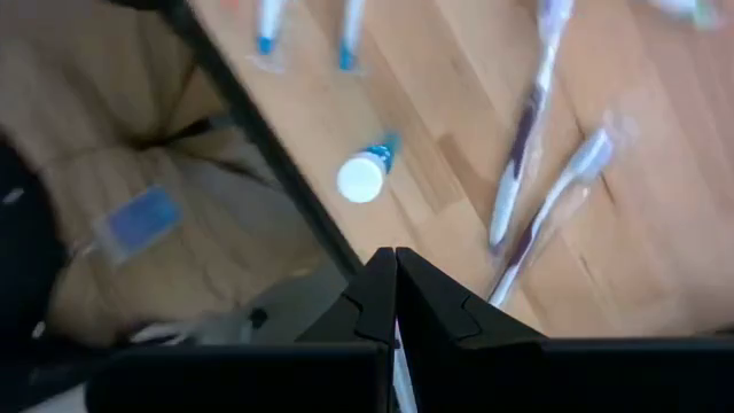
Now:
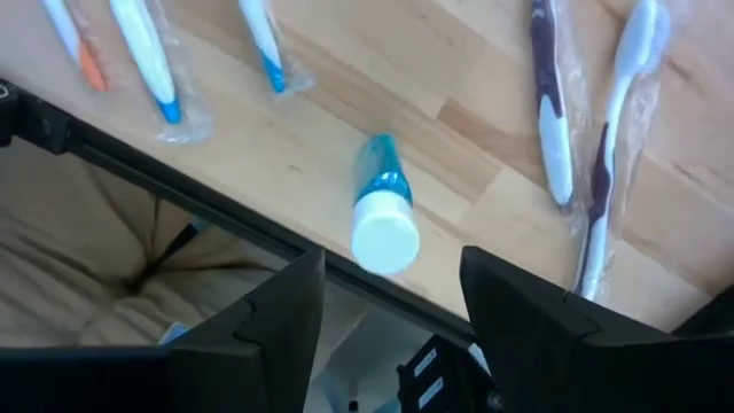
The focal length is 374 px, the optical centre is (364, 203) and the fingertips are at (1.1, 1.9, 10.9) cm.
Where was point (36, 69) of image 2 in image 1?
out of view
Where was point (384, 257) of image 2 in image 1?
[353, 182]
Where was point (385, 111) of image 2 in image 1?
[404, 118]
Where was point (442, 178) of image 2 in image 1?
[420, 185]
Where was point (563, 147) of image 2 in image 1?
[509, 201]
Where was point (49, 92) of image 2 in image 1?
out of view
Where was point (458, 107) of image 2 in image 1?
[453, 141]
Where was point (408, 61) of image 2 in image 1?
[435, 93]
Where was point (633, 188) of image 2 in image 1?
[542, 254]
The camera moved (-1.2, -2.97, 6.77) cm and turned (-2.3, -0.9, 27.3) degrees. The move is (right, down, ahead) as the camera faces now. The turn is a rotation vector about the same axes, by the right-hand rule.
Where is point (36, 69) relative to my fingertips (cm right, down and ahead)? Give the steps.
In image 1: out of view, so can't triangulate
Depth: about 18.0 cm
Right of the camera: about -16.0 cm
Down from the camera: about -6.5 cm
Offset = (right, down, depth) - fingertips = (-16.0, -6.5, 18.0) - (1.1, 1.9, 10.9) = (-17.1, -8.4, 7.1) cm
Would the fingertips close on that exact spot? no
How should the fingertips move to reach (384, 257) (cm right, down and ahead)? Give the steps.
In image 1: (353, 182)
Lens distortion: small
With the camera's turn undone = (353, 182) rotated by (2.3, 0.9, -27.3) degrees = (347, 174)
Disparity in y = 174 - 257 = -83 px
Pixels from centre = 174 - 203 = -29 px
Depth = (focal length * move down - pixels from centre * move ahead) / disparity = (374 * (-2.97) - (-29) * 6.77) / (-83) = (-1110.78 - (-196.33)) / (-83) = -914.45 / (-83) = 11.0 cm
Right of the camera = (x - centre x) * depth / focal length = (384 - 364) * 11.0 / 374 = 0.6 cm
Down from the camera = (y - centre y) * depth / focal length = (257 - 203) * 11.0 / 374 = 1.6 cm
Offset = (right, down, depth) - fingertips = (0.6, 1.6, 11.0) - (1.1, 1.9, 10.9) = (-0.5, -0.3, 0.1) cm
Would the fingertips close on that exact spot? yes
